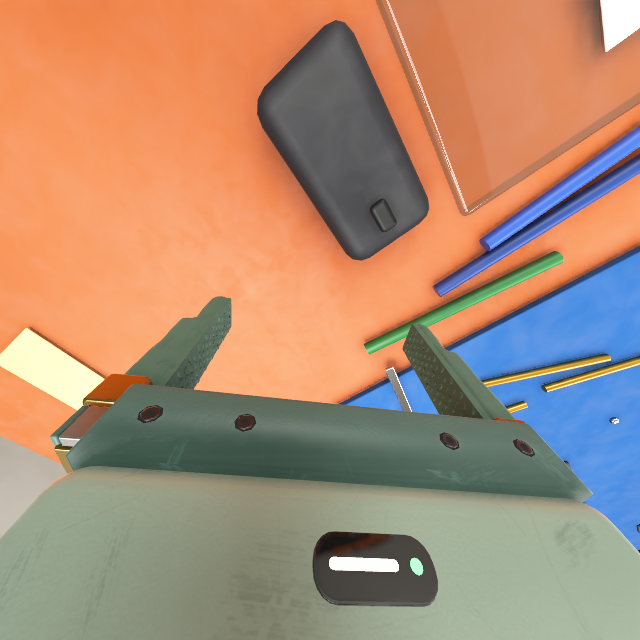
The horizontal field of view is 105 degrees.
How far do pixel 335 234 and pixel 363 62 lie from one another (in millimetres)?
133

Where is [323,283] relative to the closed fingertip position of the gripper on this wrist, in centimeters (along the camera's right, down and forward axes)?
(0.3, -5.0, 16.2)

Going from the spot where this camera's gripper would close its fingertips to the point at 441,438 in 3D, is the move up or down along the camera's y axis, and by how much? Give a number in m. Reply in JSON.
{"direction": "down", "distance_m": 0.027}

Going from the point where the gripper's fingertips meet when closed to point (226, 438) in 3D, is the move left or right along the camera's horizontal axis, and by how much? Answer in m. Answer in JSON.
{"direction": "left", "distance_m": 0.021}

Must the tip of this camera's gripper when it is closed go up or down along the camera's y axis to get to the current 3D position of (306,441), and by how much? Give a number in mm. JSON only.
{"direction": "down", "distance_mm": 24}

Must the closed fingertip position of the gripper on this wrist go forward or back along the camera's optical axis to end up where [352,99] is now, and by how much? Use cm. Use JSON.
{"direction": "forward", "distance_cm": 4.7}

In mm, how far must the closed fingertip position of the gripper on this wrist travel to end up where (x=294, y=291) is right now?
175

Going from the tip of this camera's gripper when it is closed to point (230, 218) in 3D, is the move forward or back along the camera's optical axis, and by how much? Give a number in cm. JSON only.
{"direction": "forward", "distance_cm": 12.3}

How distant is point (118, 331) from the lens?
1.112 feet

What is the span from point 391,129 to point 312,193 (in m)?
0.086

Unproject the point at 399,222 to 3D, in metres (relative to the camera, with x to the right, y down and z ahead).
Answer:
(0.080, -0.098, 0.245)

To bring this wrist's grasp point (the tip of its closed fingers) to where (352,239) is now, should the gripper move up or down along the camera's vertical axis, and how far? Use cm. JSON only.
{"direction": "up", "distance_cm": 8.7}

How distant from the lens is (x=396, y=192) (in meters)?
0.232

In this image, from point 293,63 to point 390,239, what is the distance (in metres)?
0.165

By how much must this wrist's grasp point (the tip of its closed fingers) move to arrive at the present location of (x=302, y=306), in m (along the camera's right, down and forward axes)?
(-0.025, -0.021, 0.177)

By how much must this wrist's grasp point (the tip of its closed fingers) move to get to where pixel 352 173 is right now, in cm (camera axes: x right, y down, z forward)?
(2.8, -13.8, 7.1)

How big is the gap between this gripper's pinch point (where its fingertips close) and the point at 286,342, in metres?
0.212

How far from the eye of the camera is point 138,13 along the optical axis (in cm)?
20.0

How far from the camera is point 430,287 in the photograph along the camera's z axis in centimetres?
32.2

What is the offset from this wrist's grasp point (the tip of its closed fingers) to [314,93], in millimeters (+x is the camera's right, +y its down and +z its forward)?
(-6, -187, 44)
